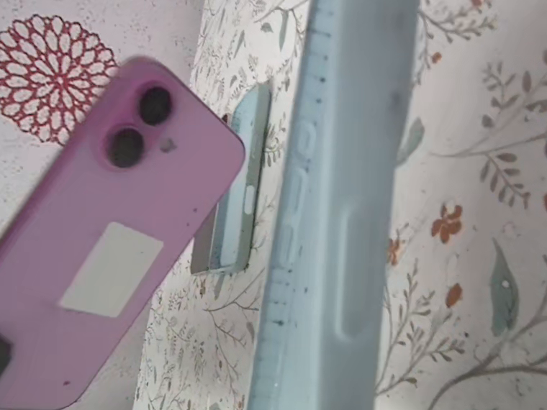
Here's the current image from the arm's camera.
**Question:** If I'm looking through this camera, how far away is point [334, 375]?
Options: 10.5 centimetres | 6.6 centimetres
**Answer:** 6.6 centimetres

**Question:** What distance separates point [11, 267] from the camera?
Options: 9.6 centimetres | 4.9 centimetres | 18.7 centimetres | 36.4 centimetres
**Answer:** 18.7 centimetres

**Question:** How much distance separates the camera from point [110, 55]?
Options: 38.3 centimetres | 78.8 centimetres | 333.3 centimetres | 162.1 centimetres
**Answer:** 78.8 centimetres

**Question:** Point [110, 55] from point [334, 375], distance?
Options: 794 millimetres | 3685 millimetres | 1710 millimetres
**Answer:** 794 millimetres

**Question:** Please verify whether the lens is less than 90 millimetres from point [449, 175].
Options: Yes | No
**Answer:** No

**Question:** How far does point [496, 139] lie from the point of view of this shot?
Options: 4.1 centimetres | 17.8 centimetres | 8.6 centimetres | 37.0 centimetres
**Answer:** 17.8 centimetres

